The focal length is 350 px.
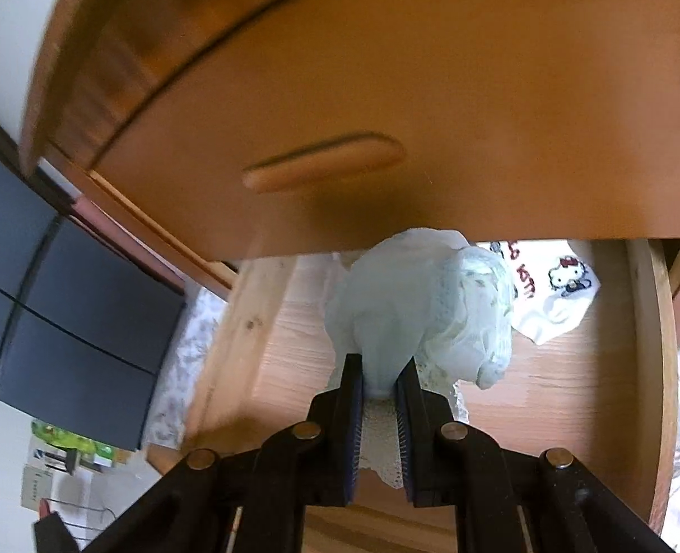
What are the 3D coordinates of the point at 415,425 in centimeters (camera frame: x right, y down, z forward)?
(1.8, 3.7, 7.8)

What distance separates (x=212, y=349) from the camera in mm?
308

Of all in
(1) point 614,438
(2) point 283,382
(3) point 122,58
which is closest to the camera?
(3) point 122,58

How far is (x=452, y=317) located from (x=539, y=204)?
79mm

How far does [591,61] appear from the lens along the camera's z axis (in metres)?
0.070

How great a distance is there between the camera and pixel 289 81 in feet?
0.387

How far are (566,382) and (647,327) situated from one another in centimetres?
7.1

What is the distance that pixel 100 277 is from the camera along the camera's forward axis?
4.211 ft

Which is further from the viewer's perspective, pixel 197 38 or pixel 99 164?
pixel 99 164

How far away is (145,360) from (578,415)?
5.640 feet

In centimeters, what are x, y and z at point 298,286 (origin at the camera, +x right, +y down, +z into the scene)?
(-4.7, 1.2, 38.3)

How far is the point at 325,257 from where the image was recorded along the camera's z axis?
381 mm

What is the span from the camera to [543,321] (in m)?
0.218

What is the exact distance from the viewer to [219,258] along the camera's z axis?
0.303 metres

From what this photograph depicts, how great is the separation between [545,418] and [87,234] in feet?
5.478

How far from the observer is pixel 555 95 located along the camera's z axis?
0.087 meters

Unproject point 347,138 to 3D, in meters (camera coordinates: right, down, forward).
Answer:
(0.002, -0.060, 0.140)

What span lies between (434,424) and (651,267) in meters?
0.179

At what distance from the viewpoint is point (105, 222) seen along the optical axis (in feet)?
4.400

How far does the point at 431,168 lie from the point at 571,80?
0.236 ft

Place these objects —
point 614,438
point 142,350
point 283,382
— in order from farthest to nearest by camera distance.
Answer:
point 142,350 > point 283,382 > point 614,438

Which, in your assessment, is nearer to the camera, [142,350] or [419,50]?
[419,50]

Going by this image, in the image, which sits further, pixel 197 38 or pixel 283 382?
pixel 283 382
